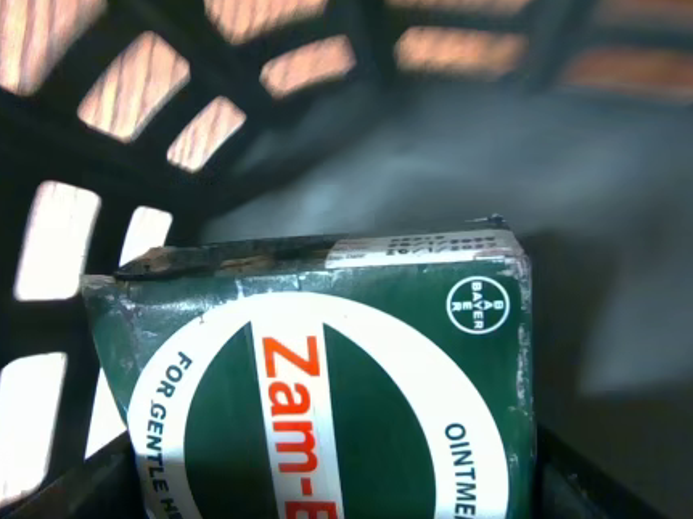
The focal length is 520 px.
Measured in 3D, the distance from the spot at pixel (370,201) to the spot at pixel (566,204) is 5.2 centimeters.
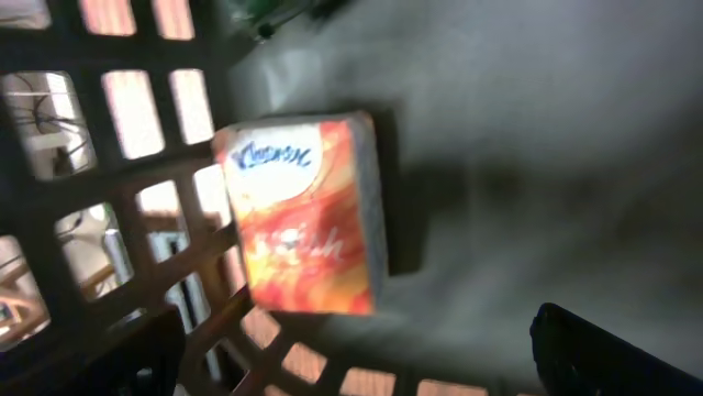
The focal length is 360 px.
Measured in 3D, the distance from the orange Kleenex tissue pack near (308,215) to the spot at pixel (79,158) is 6.7 centimeters.
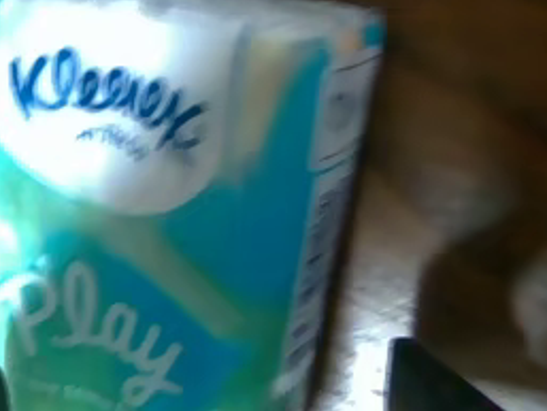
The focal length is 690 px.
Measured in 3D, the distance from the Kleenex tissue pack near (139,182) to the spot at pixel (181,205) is 0.6 centimeters.
